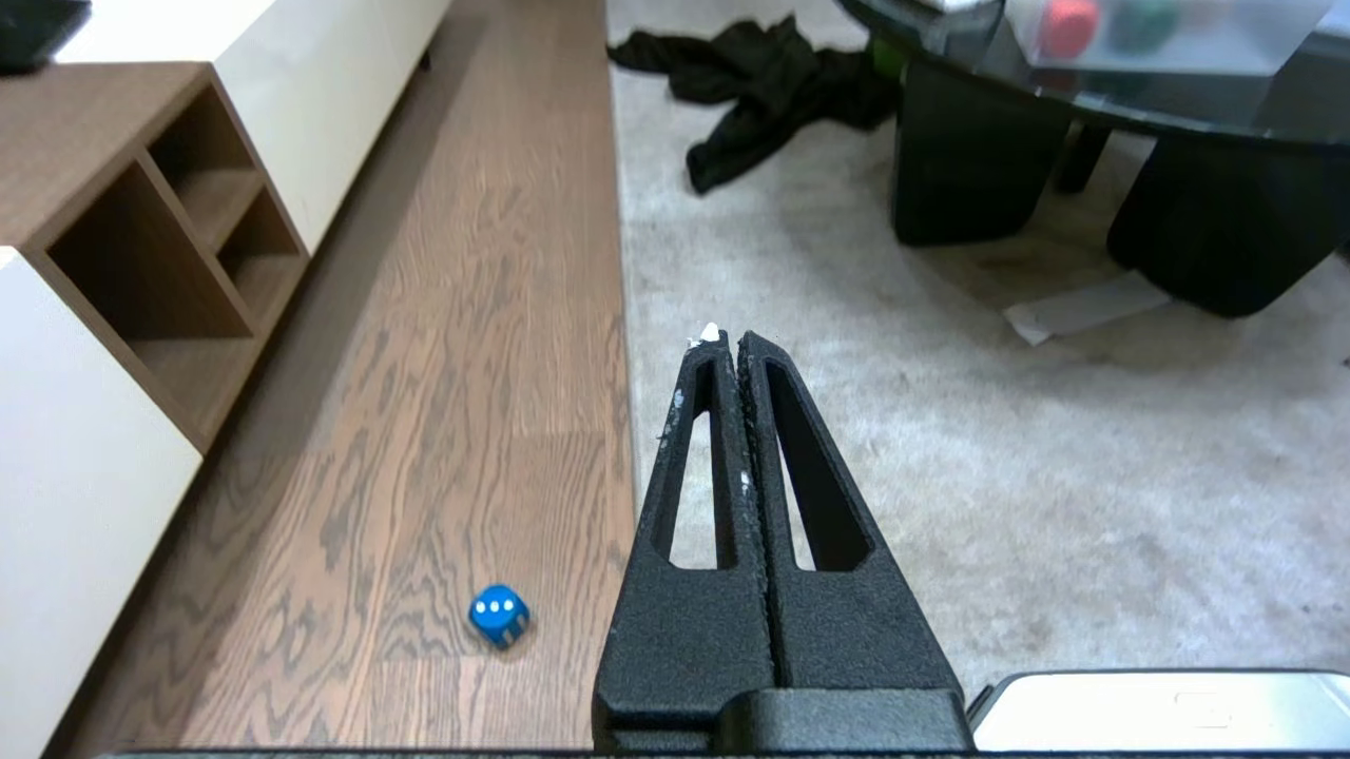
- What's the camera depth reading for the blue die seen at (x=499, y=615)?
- 711 millimeters
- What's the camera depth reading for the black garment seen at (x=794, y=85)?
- 1441 millimeters
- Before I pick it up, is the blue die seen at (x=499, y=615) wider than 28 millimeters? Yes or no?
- yes
